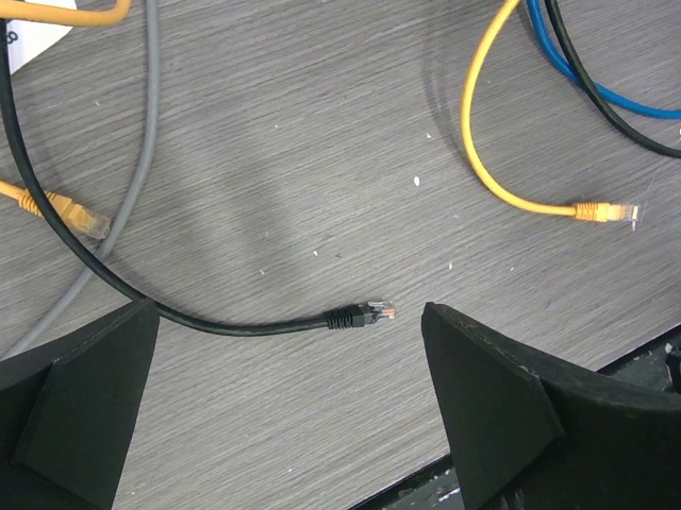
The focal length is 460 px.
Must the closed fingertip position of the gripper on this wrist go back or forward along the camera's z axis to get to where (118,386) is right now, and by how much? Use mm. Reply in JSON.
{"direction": "back", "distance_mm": 34}

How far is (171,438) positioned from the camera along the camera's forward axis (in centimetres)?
26.3

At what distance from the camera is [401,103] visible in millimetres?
290

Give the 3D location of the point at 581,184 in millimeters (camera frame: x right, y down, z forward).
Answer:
(172, -51, 346)

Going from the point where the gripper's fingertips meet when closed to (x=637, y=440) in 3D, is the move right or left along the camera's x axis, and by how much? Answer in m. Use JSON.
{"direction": "right", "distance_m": 0.055}

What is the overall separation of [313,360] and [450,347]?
0.565 ft

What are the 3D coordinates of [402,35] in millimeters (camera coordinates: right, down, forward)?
(37, -135, 286)

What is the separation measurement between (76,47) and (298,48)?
0.119 metres

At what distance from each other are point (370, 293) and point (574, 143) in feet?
0.600

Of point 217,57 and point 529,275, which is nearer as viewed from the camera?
point 217,57

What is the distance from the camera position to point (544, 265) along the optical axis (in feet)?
1.126

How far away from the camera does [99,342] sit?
0.103 metres

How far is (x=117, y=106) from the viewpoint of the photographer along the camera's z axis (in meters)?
0.233

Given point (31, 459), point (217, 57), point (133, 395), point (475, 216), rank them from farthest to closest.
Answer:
point (475, 216), point (217, 57), point (133, 395), point (31, 459)

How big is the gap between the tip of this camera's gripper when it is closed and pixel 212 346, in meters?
0.136

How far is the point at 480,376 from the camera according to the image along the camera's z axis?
109 mm

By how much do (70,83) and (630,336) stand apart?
42.5 cm

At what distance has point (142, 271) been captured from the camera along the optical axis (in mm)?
247

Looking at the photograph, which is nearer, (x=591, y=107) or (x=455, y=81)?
(x=455, y=81)

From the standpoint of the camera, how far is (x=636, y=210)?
1.203ft

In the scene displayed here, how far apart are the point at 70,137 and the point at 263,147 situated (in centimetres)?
10.3

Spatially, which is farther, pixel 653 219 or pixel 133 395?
pixel 653 219

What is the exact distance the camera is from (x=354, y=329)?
0.973 ft

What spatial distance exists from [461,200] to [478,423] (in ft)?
0.728

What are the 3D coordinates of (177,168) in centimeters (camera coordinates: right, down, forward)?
(-9.1, -4.8, 24.8)

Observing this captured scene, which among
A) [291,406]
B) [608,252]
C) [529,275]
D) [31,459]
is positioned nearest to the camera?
[31,459]

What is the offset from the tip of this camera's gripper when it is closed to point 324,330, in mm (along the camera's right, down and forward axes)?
(7, 29, 141)
